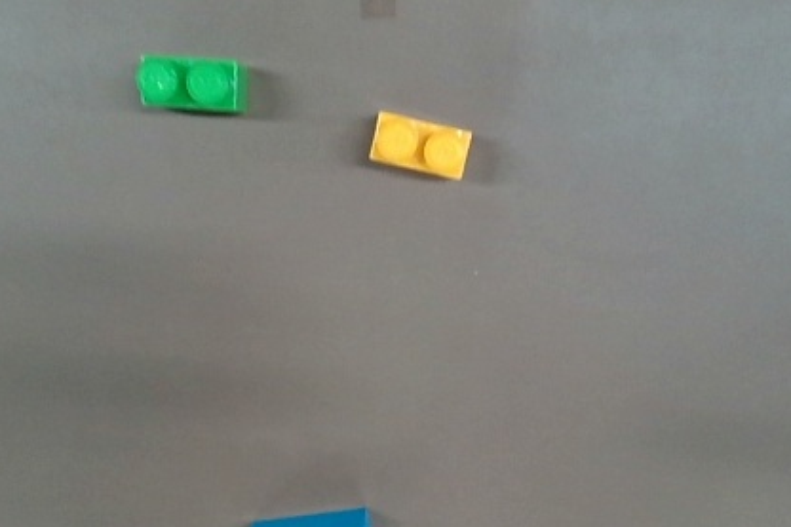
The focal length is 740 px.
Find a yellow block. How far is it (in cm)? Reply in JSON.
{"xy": [409, 143], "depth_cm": 47.3}
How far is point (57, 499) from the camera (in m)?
0.593
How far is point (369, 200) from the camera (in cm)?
52.6
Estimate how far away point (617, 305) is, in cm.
53.8
